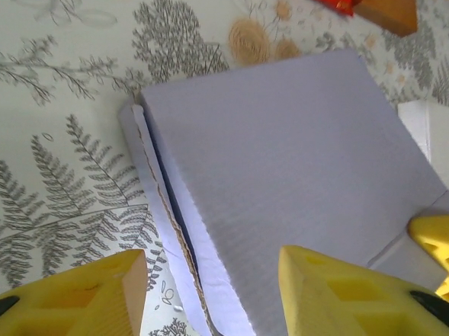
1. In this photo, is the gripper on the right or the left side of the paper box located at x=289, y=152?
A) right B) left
B) left
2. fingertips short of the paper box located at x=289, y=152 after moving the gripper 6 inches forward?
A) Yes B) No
B) No
